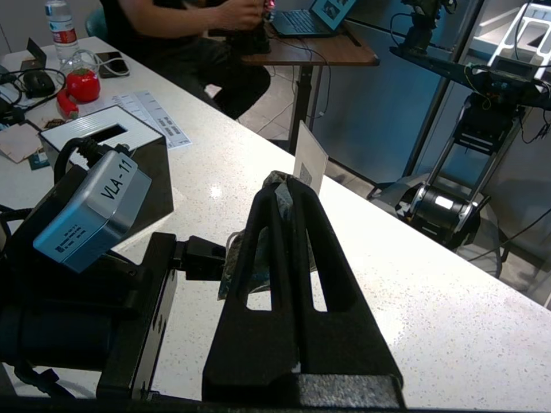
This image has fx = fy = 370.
Let me check the distance from the point at x=395, y=123 to the point at x=370, y=72. Use m. Format: JSON

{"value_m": 0.24}

depth from camera for the point at x=531, y=141
Use m. Format: JSON

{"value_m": 1.30}

Tell me the distance from the viewpoint to the point at x=384, y=296. Use m. Format: JSON

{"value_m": 0.55}

Guess how far the point at x=442, y=301 is from the lens. Use m. Format: JSON

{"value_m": 0.55}

Can you see whether the point at x=395, y=123 or the point at x=361, y=238 is farther from the camera? Format: JSON

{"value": "point at x=395, y=123"}

